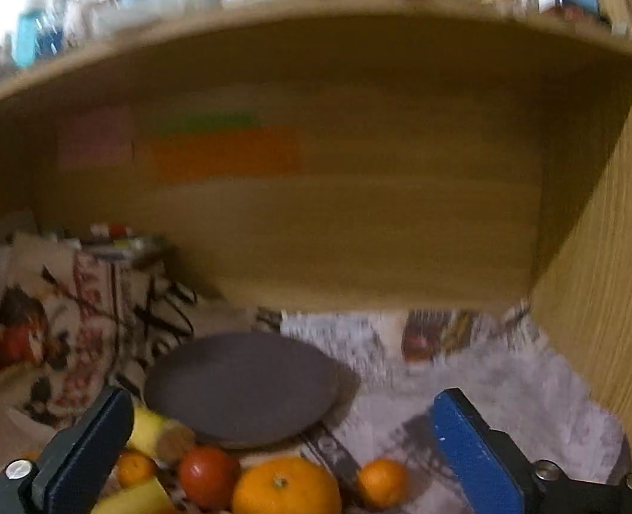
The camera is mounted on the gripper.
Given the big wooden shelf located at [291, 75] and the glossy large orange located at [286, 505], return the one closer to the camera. glossy large orange
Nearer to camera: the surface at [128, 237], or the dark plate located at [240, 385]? dark plate located at [240, 385]
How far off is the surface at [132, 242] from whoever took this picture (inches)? 17.4
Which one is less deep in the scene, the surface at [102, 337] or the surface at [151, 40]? surface at [151, 40]
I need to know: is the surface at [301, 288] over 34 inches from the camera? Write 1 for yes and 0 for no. 0
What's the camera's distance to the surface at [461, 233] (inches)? 17.5
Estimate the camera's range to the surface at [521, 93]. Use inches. 15.0
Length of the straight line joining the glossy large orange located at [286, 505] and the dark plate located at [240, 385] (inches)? 7.8
